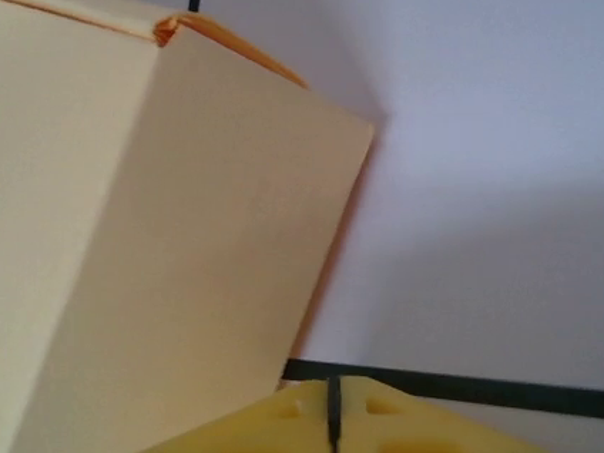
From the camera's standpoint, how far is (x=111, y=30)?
85 mm

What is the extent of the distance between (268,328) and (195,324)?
0.048ft

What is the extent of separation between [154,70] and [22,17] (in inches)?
1.62

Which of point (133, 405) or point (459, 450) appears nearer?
point (459, 450)

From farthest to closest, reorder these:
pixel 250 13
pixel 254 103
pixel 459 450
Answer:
pixel 250 13, pixel 254 103, pixel 459 450

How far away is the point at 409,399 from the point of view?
0.08 metres

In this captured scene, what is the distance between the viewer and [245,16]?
130 mm

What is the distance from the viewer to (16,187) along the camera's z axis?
9.3 centimetres

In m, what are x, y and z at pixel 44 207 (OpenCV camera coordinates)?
(-0.039, -0.003, 0.087)

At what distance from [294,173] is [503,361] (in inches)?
1.80

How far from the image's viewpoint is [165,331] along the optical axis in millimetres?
90

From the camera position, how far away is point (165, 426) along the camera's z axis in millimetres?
95

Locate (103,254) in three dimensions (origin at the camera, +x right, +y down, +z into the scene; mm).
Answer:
(-28, 4, 81)

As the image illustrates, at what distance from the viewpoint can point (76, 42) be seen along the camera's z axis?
9.1 cm

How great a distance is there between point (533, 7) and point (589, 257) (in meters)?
0.04

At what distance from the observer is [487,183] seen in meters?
0.09

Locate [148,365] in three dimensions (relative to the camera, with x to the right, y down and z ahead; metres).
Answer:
(-0.024, 0.022, 0.090)

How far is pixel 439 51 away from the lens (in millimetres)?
102

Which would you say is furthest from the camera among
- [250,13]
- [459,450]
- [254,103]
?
[250,13]

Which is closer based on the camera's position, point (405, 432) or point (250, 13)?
point (405, 432)

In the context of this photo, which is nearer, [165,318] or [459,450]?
[459,450]

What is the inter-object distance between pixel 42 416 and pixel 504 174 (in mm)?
79
